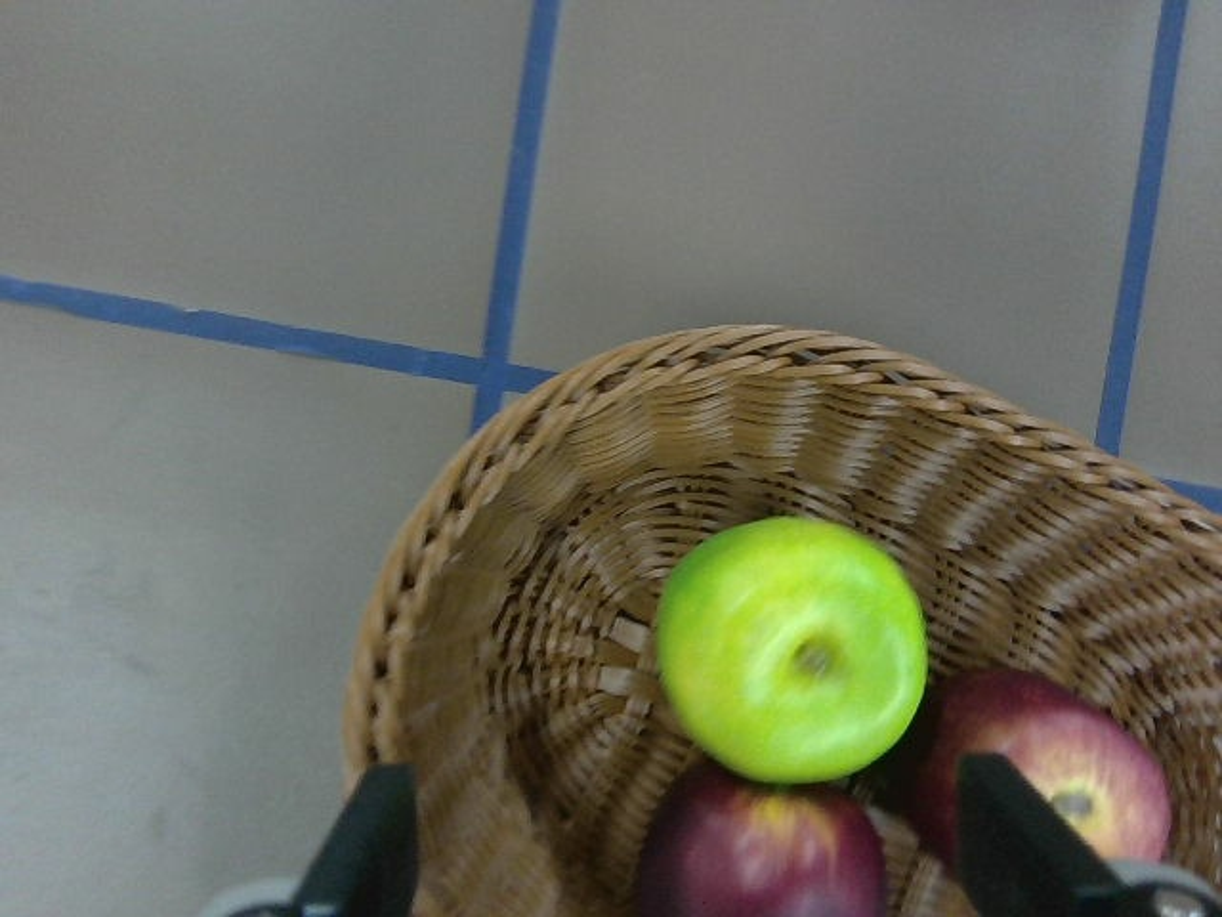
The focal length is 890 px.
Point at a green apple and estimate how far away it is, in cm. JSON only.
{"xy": [791, 621], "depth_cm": 25.2}
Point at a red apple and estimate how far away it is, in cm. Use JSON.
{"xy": [1100, 778], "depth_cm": 26.1}
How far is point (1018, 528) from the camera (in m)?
0.301
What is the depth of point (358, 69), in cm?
31.6
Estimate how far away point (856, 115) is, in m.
0.329
